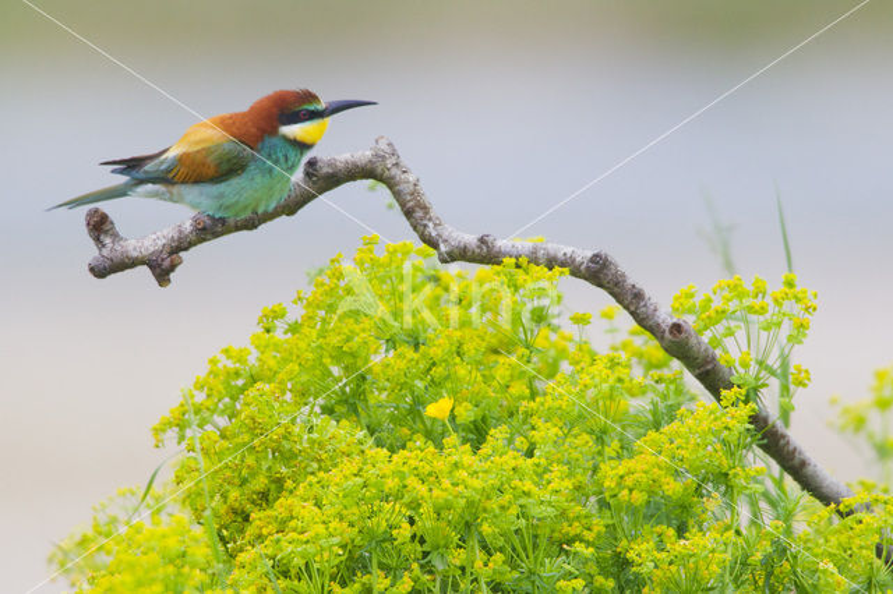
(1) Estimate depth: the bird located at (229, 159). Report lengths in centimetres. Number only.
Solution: 106.5
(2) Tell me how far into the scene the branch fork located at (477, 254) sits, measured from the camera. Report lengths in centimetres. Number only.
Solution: 105.6
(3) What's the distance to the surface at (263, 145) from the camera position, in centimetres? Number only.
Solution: 107.7
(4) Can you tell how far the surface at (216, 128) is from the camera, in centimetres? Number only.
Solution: 107.9
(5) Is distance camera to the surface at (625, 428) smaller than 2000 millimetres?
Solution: Yes.
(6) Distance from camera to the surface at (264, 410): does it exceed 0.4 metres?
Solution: Yes.
